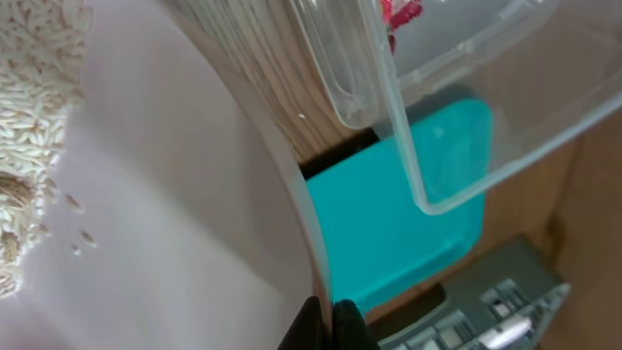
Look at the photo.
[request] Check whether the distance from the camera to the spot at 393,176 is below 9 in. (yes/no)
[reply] No
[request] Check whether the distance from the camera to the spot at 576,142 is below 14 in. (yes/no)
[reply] No
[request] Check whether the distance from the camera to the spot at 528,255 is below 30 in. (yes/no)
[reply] Yes
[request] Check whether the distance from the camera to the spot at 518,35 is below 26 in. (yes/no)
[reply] Yes
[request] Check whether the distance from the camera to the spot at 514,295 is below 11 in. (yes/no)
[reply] No
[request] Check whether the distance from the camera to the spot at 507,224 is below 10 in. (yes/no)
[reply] No
